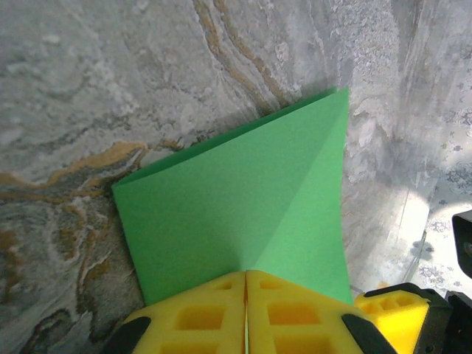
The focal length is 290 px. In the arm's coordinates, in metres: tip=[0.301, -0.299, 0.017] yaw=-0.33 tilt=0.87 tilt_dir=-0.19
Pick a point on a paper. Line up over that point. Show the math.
Paper: at (243, 199)
Spot straight below the gripper: (234, 281)
Gap right in the image: about 0.001 m
Gap up in the image: about 0.030 m
Image right, in the arm's axes = (cos(yaw), sin(yaw)) = (cos(-0.33), sin(-0.33)) = (0.946, -0.324)
Image up, in the arm's axes = (-sin(yaw), cos(yaw)) = (0.324, 0.946)
Move = gap right * image right + gap up * image up = 0.001 * (0.946, -0.324) + 0.030 * (0.324, 0.946) = (0.011, 0.028) m
Goal = tip + move = (0.301, -0.299) + (0.011, 0.028) = (0.312, -0.271) m
Length of the move = sqrt(0.011^2 + 0.028^2) = 0.030 m
Already lined up (within 0.02 m)? 0.030 >= 0.02, so no
